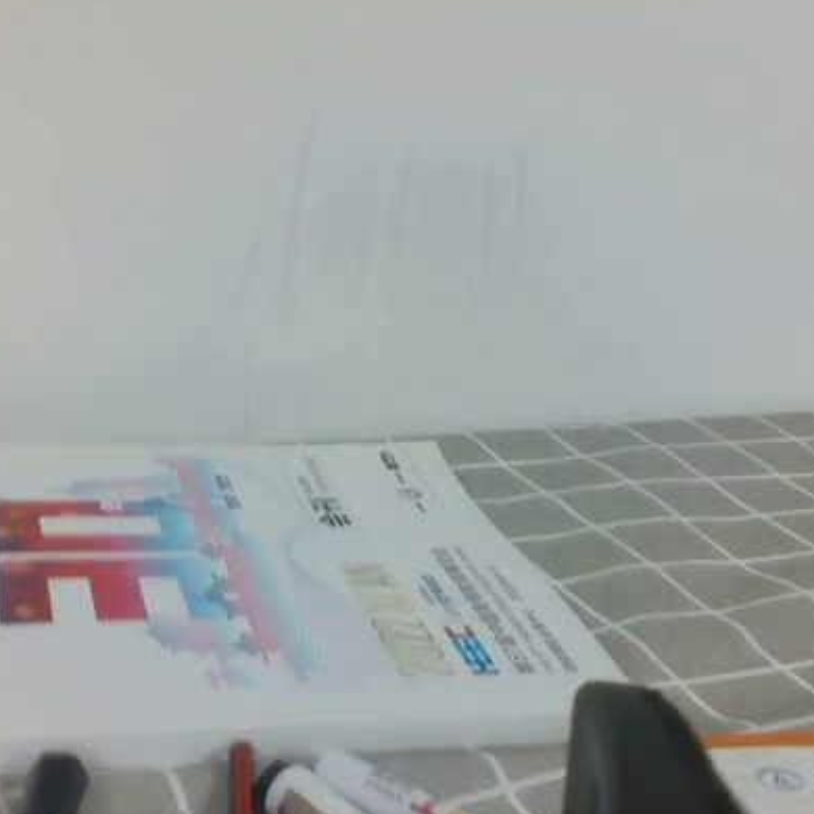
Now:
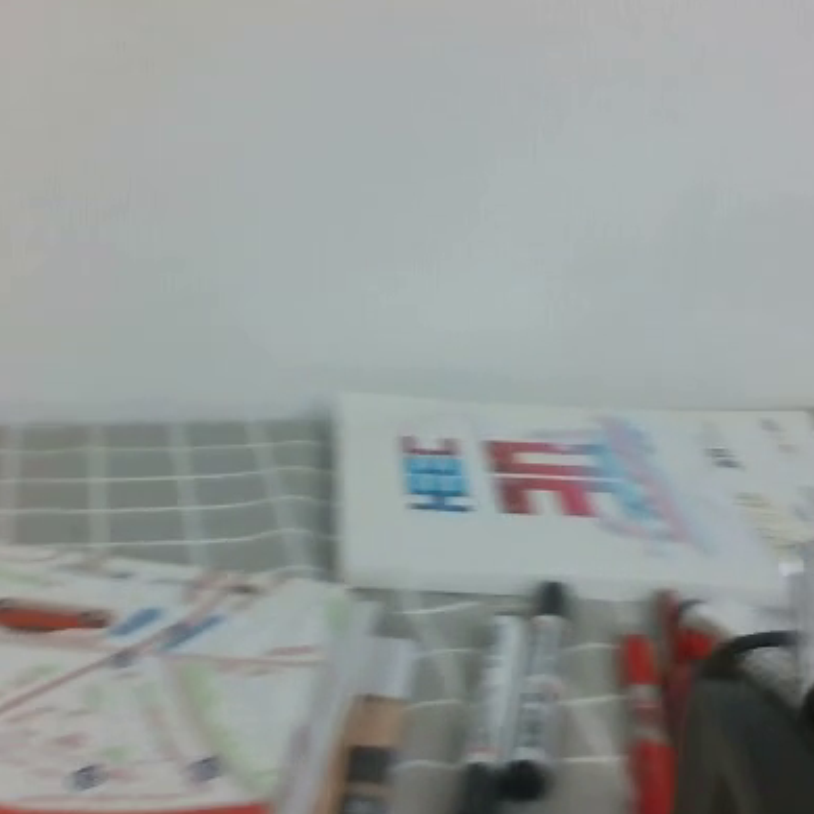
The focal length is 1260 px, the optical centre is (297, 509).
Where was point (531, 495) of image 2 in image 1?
[53, 589]
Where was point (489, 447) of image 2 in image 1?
[1, 512]
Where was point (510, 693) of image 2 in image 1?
out of view
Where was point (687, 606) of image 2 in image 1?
[272, 774]
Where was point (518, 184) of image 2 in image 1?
[27, 128]
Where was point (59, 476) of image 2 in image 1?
out of view
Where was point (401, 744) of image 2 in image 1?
out of view
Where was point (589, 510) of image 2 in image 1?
[138, 608]
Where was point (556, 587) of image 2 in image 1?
[61, 763]
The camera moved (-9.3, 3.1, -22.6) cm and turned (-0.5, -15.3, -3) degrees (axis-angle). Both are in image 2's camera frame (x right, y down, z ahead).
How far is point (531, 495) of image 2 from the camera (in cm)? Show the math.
In image 1: (53, 589)
Lens distortion: small
Without the rotation = (53, 589) rotated by (0.5, 15.3, 3) degrees = (389, 573)
Disparity in x = 389 - 531 = -142 px
Pixels from centre = 389 - 297 = 92 px
Depth = (focal length × move right - pixels from centre × move ahead) / disparity = (1260 × (-9.3) - 92 × (-22.6)) / (-142) = (-11718 - (-2079.2)) / (-142) = -9638.8 / (-142) = 67.9 cm
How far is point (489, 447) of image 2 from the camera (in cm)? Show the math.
In image 1: (1, 512)
Lens distortion: small
Without the rotation = (1, 512) rotated by (0.5, 15.3, 3) degrees = (343, 495)
Disparity in x = 343 - 489 = -146 px
Pixels from centre = 343 - 297 = 46 px
Depth = (focal length × move right - pixels from centre × move ahead) / disparity = (1260 × (-9.3) - 46 × (-22.6)) / (-146) = (-11718 - (-1039.6)) / (-146) = -10678.4 / (-146) = 73.1 cm
